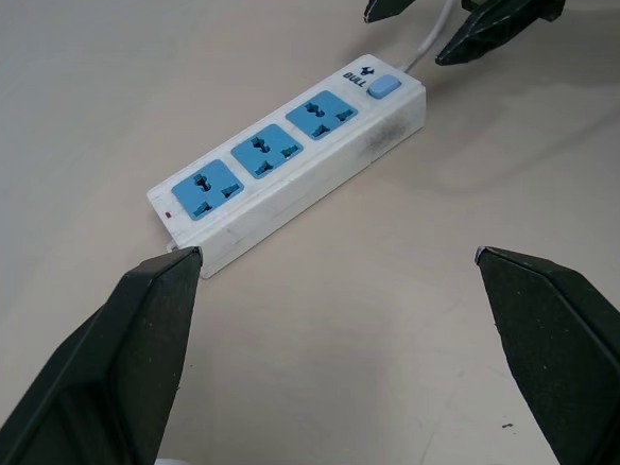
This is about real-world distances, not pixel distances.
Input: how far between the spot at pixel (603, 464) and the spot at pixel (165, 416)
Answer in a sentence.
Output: Going straight from the spot at pixel (603, 464) to the spot at pixel (165, 416) covers 73 mm.
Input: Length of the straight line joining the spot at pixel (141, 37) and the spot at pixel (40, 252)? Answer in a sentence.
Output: The Euclidean distance from the spot at pixel (141, 37) to the spot at pixel (40, 252) measures 245 mm.
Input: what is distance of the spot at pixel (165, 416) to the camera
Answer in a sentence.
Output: The spot at pixel (165, 416) is at a depth of 77 mm.
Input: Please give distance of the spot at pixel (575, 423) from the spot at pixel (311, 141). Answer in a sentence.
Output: distance from the spot at pixel (575, 423) to the spot at pixel (311, 141) is roughly 195 mm
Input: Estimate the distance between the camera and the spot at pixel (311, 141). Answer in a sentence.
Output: From the viewpoint of this photo, the spot at pixel (311, 141) is 240 mm away.
